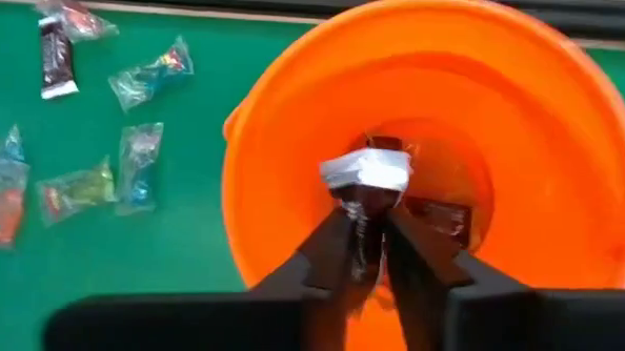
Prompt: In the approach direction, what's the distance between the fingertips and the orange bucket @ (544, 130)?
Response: Still 0.044 m.

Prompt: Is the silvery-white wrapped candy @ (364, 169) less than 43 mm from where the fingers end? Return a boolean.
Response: True

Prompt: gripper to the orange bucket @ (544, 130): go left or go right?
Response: That's right.

